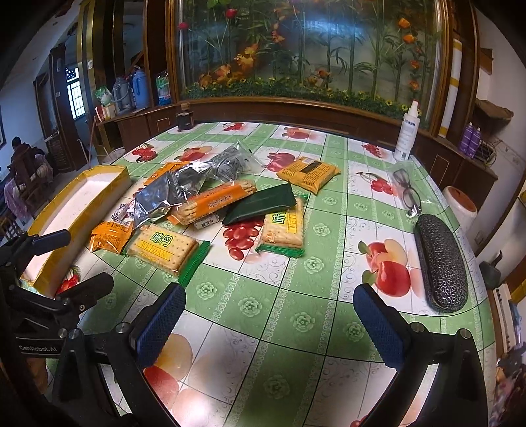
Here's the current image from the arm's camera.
If you cut the photo vertically between the dark green pouch and the spray bottle seen at 410,123, would the spray bottle seen at 410,123 be on the left-hand piece?
no

Answer false or true: the dark green pouch is to the left of the spray bottle seen at 410,123.
true

If a hand at the photo's centre retreats from the dark case seen at 433,248, does it go left or right?
left

In normalised coordinates running from -1 at the right edge to +1 at the left edge, is the dark case seen at 433,248's horizontal coordinate positive or negative?
negative

